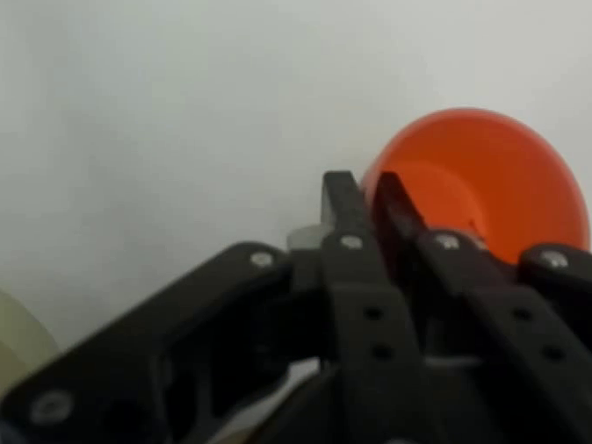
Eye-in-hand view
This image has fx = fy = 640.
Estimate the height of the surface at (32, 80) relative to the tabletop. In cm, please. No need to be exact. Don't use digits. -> Zero centimetres
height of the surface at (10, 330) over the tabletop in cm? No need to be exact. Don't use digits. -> Two centimetres
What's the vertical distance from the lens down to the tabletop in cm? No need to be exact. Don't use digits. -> Twenty-three centimetres
